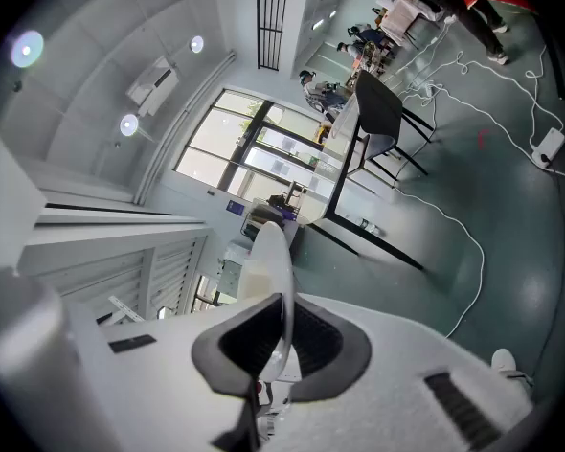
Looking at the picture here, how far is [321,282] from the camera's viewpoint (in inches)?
71.77

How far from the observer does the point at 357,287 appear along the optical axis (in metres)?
1.143

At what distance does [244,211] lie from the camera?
3842 mm

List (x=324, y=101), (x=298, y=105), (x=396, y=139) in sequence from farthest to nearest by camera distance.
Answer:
(x=298, y=105) → (x=324, y=101) → (x=396, y=139)

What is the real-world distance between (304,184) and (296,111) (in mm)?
2672

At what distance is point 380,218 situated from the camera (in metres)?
1.197

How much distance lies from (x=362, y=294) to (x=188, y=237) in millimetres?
3125

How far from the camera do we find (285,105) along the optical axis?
13.076 feet

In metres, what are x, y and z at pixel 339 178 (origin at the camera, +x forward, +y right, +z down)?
(0.650, 0.276, -0.229)

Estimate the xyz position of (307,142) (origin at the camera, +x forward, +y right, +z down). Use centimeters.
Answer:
(419.2, 81.3, -269.1)

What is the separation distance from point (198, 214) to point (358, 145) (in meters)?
4.072

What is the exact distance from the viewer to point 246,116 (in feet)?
13.161

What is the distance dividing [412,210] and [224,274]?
148.96 inches

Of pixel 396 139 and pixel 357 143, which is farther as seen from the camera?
pixel 357 143

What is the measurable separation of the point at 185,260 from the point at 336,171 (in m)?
4.246

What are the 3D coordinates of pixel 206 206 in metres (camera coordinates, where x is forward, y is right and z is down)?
(3.783, -2.152, -0.549)

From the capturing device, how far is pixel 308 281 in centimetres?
221.5

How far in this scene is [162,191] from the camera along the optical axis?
3657 millimetres

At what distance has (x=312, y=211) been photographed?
33.35 inches

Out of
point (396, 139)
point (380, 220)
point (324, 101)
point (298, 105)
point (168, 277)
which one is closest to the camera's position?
point (396, 139)

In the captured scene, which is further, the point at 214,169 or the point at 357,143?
the point at 214,169

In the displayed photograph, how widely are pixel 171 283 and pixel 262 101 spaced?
247.40 inches

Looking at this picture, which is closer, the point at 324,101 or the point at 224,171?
the point at 324,101
